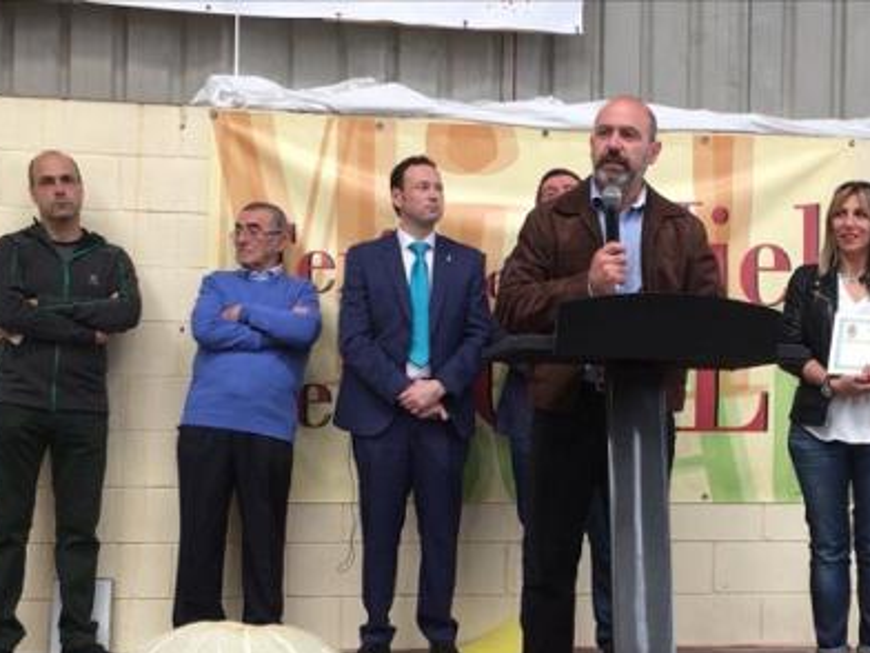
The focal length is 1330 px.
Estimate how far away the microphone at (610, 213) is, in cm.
280.7
